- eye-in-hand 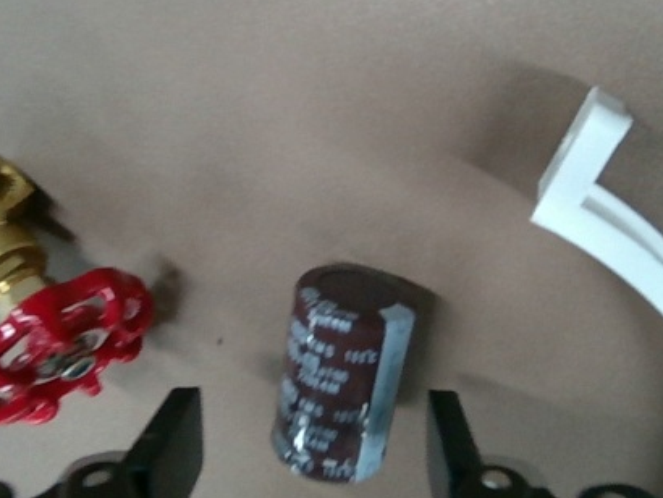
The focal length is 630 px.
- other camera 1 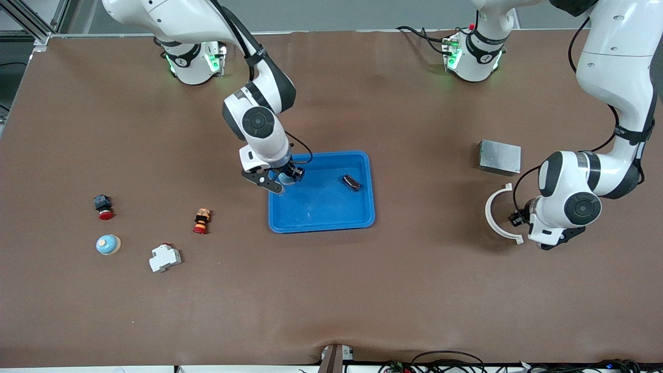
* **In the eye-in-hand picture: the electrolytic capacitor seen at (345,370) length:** 5.1 centimeters
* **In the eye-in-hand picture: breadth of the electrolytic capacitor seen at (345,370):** 2.8 centimeters
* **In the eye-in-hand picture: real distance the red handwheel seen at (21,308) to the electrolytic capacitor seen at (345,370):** 7.8 centimeters
